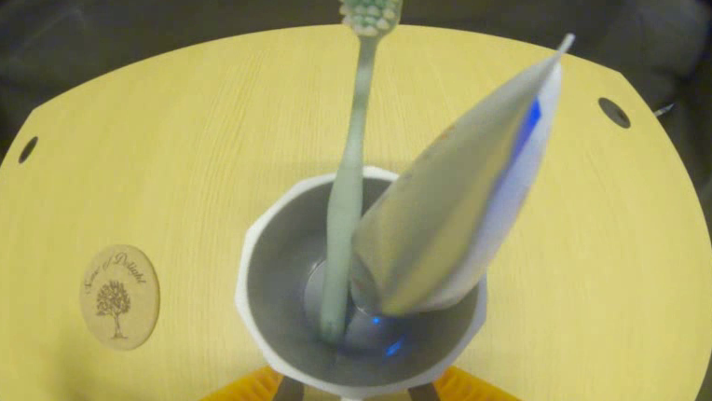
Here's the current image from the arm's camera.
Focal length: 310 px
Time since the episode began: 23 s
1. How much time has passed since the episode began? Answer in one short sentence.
23 s have passed since the episode began.
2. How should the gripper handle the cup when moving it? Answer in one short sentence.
Grip it firmly and keep it upright so nothing tips out.
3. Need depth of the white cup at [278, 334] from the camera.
About 3.7 inches from the camera.
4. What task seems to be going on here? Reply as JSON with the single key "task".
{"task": "handling a cup that holds toiletries"}
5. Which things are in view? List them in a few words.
Toothbrush, tube, cup, coaster, table
